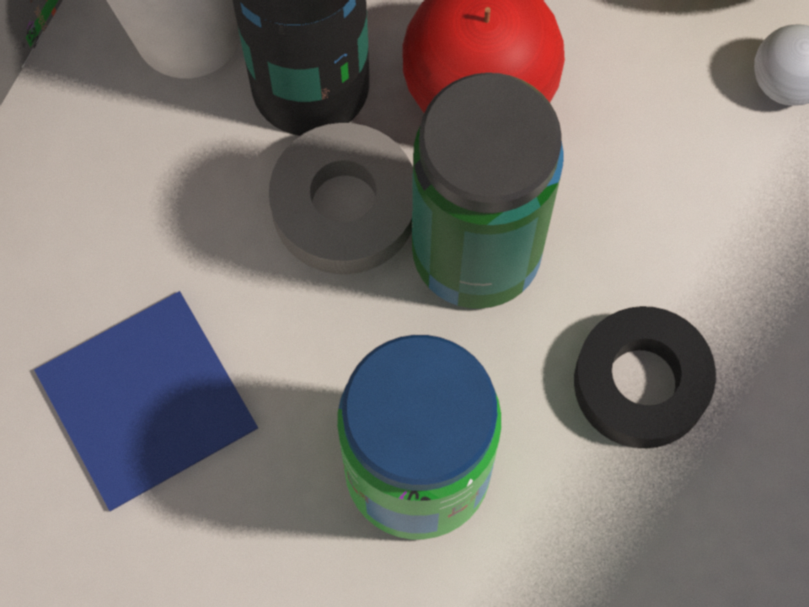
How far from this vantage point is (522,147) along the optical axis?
0.65m

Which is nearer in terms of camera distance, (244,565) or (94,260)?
(244,565)

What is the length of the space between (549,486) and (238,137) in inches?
9.12

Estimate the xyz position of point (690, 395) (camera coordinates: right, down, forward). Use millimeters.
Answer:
(131, 42, 738)

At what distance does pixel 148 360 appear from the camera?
0.76 meters

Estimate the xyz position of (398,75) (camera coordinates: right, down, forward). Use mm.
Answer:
(-3, -115, 811)

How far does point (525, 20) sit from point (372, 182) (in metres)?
0.11

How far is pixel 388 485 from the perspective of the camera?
647 millimetres

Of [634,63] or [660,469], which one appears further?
[634,63]

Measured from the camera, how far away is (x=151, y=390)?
0.76 metres

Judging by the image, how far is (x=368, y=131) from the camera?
78.0cm

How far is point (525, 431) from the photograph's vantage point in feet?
2.47

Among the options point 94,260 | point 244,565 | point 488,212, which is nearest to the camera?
point 488,212

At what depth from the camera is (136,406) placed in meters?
0.75

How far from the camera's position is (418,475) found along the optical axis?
0.63 m

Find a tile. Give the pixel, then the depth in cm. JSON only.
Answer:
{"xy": [145, 400], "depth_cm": 75.4}

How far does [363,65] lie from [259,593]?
0.25 metres

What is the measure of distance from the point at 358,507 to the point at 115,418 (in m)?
0.12
